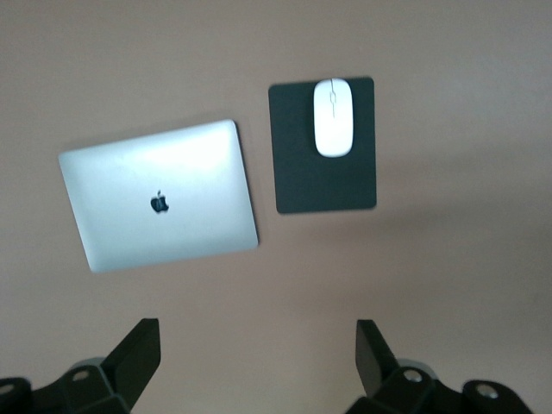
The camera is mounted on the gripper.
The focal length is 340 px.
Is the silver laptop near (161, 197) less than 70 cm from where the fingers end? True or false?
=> True.
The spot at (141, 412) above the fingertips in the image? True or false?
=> False.
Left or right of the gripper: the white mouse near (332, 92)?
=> Right.
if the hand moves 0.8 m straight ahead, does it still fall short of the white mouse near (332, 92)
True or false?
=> False.
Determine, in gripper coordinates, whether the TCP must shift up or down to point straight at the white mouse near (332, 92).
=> Up.
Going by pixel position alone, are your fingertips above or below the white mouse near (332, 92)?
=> Below.
